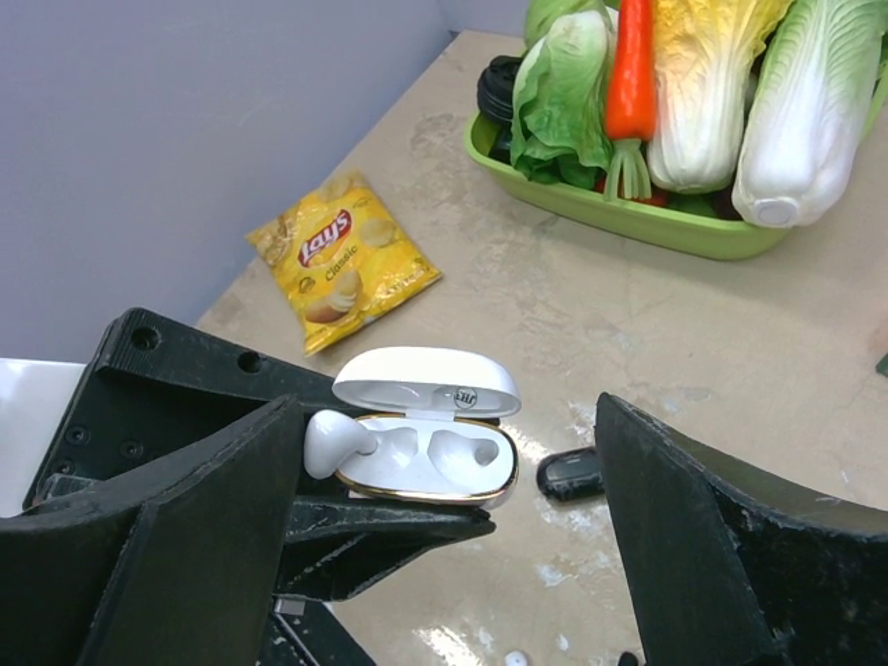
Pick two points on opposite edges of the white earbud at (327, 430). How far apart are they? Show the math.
True size: about 1.5 cm
Edge pixels: (317, 412), (345, 460)
Size in the image = sqrt((345 - 317)^2 + (460 - 412)^2) = 56 px
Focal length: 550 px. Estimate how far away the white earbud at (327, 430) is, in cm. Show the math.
Depth = focal length * true size / size in the image = 550 * 1.5 / 56 = 14.7 cm
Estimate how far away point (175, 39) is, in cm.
59.4
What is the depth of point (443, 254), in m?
0.622
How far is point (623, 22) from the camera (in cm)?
43.7
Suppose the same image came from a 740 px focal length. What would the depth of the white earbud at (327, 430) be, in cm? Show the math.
Depth = focal length * true size / size in the image = 740 * 1.5 / 56 = 19.8 cm
